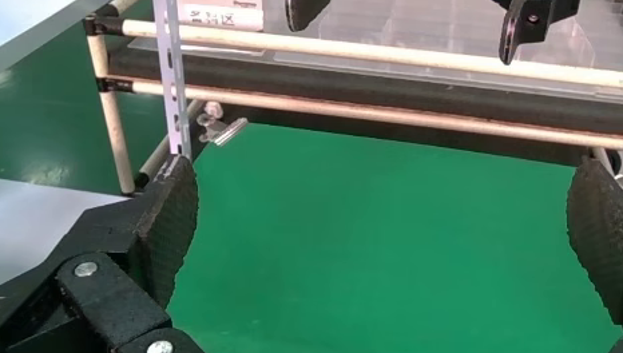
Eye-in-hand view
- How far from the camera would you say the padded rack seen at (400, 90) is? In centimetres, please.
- 98.2 cm
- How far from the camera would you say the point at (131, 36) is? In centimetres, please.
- 104.8 cm
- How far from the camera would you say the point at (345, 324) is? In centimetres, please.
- 57.8 cm
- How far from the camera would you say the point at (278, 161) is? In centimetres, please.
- 78.6 cm
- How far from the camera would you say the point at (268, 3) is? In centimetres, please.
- 121.1 cm
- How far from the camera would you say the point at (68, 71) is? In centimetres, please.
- 276.3 cm
